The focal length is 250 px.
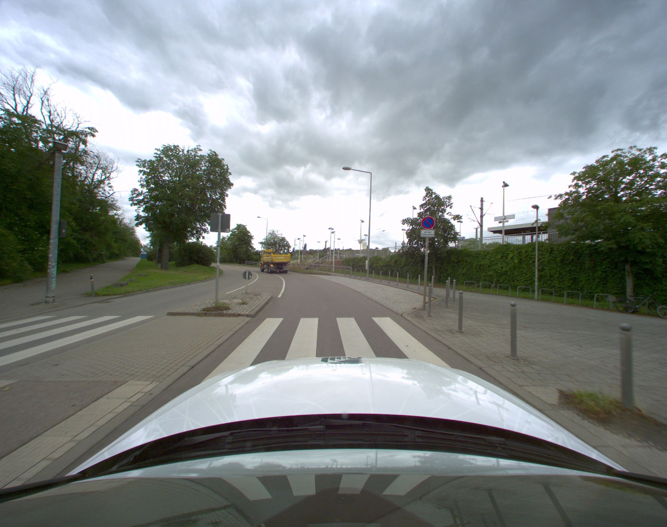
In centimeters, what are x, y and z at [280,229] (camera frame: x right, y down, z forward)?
(-1419, -786, 6088)

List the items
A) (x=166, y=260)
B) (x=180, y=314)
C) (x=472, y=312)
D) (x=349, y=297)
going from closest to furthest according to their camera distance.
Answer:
(x=180, y=314)
(x=472, y=312)
(x=349, y=297)
(x=166, y=260)

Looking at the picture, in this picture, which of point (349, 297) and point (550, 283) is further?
point (550, 283)

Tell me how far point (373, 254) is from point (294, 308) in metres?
27.3

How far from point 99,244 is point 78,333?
129 ft

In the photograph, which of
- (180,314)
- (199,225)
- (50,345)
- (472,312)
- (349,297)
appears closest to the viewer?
(50,345)

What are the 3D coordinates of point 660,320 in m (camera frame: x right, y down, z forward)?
(12.79, 2.29, 9.91)

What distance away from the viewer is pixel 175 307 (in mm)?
8751

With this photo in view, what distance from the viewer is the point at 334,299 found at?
423 inches

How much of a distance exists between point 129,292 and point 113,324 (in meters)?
6.65

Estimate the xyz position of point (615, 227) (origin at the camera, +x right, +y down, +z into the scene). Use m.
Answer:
(14.58, -1.78, 13.14)

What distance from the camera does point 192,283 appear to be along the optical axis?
18.2m

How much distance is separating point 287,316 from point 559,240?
21.4 m

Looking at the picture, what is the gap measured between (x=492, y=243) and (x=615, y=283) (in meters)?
8.00

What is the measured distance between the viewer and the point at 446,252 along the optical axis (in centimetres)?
2255

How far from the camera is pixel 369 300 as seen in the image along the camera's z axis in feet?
33.8

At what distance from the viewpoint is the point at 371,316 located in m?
7.13

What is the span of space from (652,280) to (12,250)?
34.9 meters

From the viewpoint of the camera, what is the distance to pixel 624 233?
13348 mm

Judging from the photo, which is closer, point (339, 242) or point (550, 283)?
point (550, 283)

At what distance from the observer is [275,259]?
32313 millimetres

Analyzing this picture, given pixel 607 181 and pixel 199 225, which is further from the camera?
pixel 199 225

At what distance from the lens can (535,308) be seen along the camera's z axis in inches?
401
